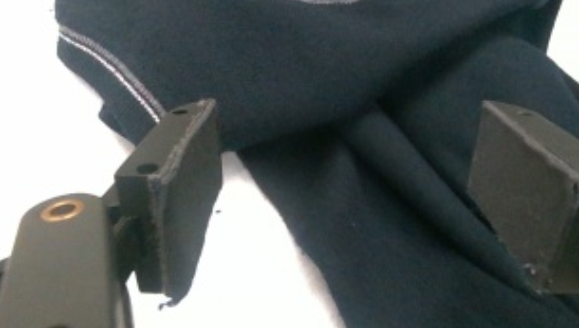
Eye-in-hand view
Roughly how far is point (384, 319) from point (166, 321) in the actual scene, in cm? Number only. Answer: 9.7
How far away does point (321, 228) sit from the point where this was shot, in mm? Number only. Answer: 206
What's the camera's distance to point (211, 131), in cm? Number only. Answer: 10.9
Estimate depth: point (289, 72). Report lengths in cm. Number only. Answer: 21.7
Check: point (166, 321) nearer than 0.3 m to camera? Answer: Yes.
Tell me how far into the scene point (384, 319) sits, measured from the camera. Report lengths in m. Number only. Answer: 0.185
